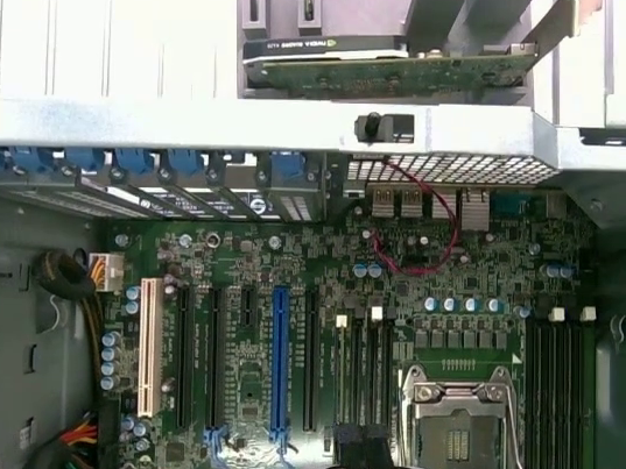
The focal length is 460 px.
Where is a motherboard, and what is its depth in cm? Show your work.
Location: (258, 336)
Edges: (104, 361), (590, 351)
Span in the image = √((590 − 104)² + (361 − 351)²) = 486 px
True span ≈ 31.8 cm
Depth = focal length × true span / span in the image = 460 × 31.8 / 486 = 30.1 cm
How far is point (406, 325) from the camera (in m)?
0.302
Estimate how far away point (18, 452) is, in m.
0.230
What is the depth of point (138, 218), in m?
0.295
